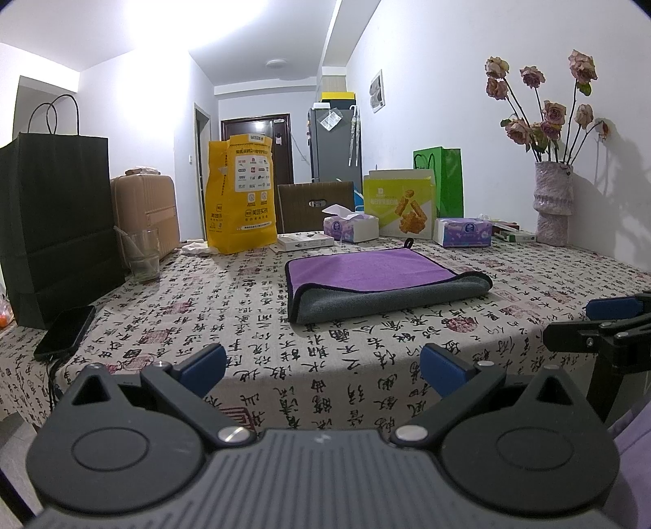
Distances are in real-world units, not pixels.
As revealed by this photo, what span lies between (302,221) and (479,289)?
124.7cm

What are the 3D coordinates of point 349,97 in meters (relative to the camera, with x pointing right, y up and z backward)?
(0.303, 2.072, -3.201)

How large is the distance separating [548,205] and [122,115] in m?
3.575

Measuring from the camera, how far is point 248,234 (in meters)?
0.785

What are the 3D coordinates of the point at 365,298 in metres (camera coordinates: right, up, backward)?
(0.052, -0.034, -0.381)

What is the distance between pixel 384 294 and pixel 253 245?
0.514 metres

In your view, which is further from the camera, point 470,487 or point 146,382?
point 146,382

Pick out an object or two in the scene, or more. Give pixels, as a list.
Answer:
- purple-and-grey microfibre towel (381, 285)

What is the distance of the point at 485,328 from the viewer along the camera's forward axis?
318 mm

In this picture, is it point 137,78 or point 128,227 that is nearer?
point 128,227

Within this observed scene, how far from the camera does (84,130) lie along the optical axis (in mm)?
2330

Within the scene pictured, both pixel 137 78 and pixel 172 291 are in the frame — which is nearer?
pixel 172 291

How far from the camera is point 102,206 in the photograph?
19.18 inches

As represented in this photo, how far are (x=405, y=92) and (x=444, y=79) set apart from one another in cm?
57.5

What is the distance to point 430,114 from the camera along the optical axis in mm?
1564

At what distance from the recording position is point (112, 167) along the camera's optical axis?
2.500 metres

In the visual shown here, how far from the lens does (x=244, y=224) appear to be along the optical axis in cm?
76.6

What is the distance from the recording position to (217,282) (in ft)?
1.784
